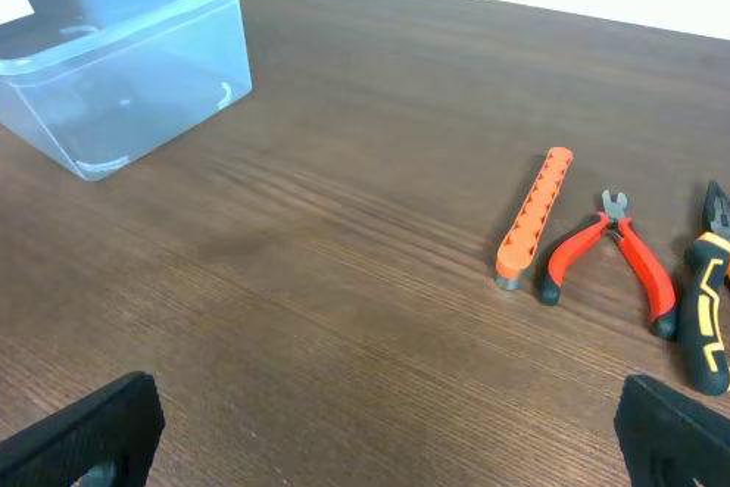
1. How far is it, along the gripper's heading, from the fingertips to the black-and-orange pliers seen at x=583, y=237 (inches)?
About 7.4 inches.
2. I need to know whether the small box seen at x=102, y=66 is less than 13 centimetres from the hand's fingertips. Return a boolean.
False
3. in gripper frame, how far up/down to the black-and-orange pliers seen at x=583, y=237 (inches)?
2.3 inches down.
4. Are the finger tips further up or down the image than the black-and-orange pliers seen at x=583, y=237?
Down.
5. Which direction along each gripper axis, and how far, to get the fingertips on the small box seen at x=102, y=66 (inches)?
7.3 inches to the left / 1.4 inches up / 9.8 inches forward.
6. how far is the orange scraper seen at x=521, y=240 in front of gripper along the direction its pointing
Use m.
About 0.173 metres.
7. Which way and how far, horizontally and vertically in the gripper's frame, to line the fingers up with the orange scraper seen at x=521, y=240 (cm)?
7.8 centimetres to the right / 5.2 centimetres down.
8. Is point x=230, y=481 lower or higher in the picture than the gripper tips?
Lower.
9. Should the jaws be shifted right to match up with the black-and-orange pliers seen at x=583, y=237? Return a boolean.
True
